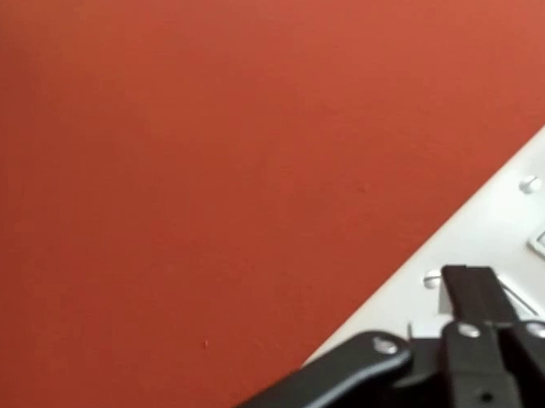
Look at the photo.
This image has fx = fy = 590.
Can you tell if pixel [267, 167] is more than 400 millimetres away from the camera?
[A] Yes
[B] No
[B]

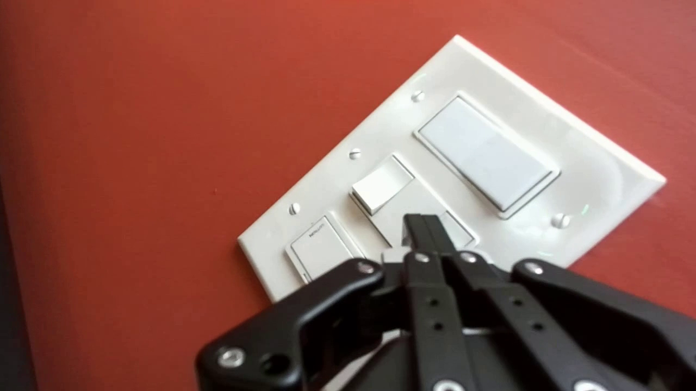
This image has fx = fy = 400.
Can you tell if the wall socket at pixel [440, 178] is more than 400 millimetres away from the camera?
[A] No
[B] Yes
[A]

